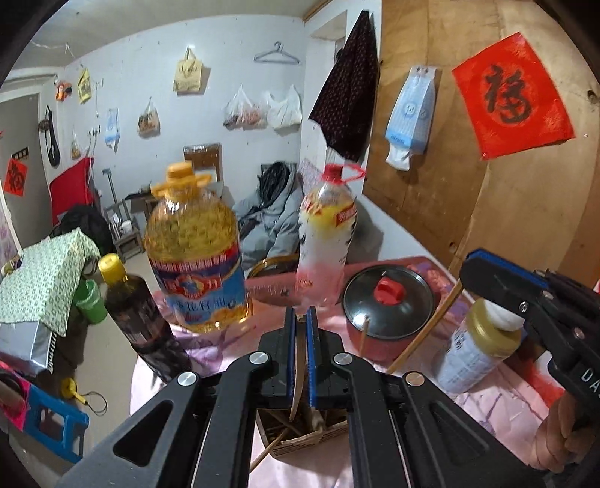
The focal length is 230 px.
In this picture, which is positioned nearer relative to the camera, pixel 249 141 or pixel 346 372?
pixel 346 372

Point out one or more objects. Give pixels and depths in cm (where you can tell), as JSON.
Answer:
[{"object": "glass lid", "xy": [390, 304]}, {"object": "drink bottle", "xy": [324, 232], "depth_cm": 38.3}, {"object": "tin", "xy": [477, 348], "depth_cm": 28.2}, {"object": "thin wooden chopstick", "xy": [297, 376]}, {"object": "dark sauce bottle", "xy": [139, 315], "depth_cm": 24.6}]

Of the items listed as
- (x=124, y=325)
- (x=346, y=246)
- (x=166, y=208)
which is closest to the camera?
(x=124, y=325)

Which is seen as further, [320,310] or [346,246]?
[320,310]

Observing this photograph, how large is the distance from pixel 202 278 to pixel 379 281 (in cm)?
30.8

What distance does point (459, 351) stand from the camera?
323mm

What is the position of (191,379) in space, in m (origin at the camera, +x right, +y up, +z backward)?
(-0.038, -0.042, -0.064)

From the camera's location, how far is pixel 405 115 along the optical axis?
65.7 cm

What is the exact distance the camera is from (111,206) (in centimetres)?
159.6

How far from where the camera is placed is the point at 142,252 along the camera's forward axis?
1.848m

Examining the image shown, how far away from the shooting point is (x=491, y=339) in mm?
260

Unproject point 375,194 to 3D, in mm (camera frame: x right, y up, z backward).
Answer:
(361, 301, -1067)

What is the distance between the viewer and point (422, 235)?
31.60 inches

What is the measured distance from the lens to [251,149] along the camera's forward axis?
82.34 inches

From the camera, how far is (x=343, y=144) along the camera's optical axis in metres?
1.043

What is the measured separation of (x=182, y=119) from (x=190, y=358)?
2.177 meters

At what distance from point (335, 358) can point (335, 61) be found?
1.735 metres

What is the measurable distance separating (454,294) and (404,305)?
0.907 feet
